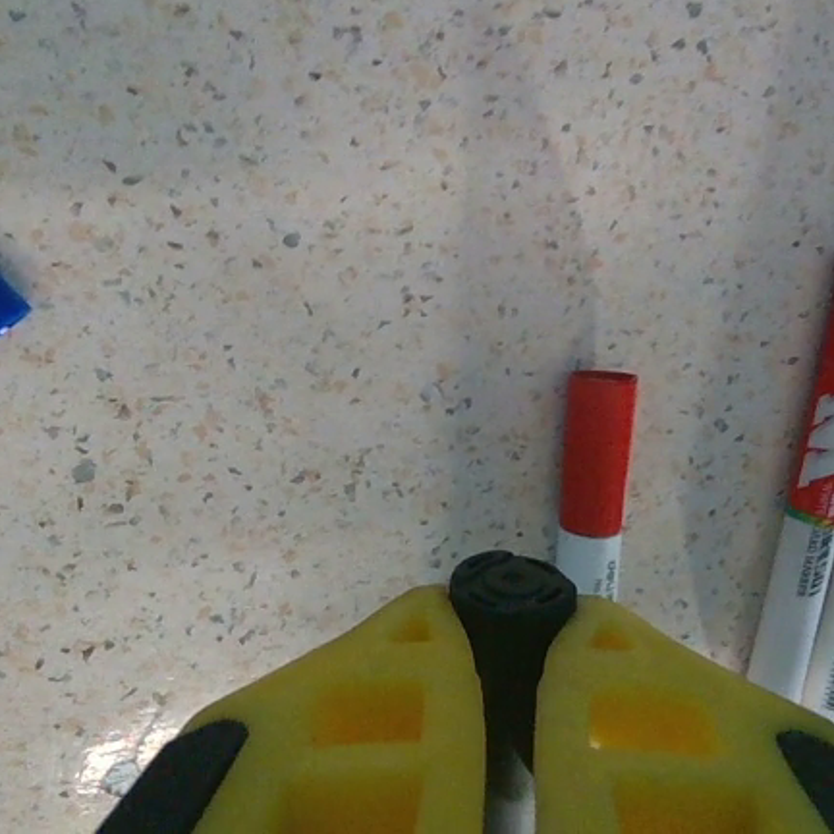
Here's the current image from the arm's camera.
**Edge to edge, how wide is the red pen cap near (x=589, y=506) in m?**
Just about 0.016 metres.

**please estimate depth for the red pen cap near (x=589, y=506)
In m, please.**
Depth: 0.178 metres.

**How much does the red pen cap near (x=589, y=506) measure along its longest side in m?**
I'd guess 0.039 metres.

